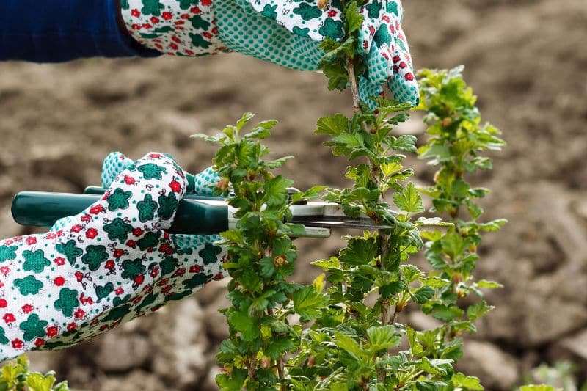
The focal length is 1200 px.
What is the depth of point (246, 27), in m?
0.697
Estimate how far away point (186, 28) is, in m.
0.730
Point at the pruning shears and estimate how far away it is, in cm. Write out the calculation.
Location: (184, 216)
Endpoints: (14, 204), (389, 227)
Size in pixels = sqrt((389 - 14)**2 + (227 - 204)**2) = 376 px
Real size ~ 20.7 cm
Depth = focal length * real size / size in pixels = 1200 * 20.7 / 376 = 66.1 cm
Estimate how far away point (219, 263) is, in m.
0.697
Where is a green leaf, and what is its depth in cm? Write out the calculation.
Location: (359, 251)
Endpoints: (338, 260), (376, 244)
Size in pixels = sqrt((376 - 338)**2 + (260 - 244)**2) = 41 px
Real size ~ 2.2 cm
Depth = focal length * real size / size in pixels = 1200 * 2.2 / 41 = 64.4 cm
